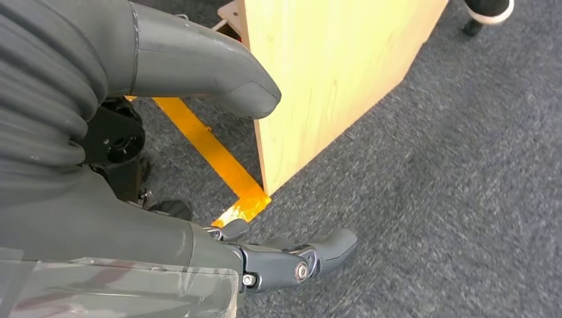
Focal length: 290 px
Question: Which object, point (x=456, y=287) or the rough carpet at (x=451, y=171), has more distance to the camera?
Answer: The rough carpet at (x=451, y=171), it's more distant.

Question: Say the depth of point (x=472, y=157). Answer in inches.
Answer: Looks like 32.1 in.

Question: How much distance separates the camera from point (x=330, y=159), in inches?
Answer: The camera is 31.7 in from point (x=330, y=159).

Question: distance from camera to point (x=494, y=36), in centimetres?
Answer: Approximately 103.9 cm.

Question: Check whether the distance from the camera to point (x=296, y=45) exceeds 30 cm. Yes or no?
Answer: yes

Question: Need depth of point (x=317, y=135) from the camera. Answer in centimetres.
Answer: 69.1 cm.

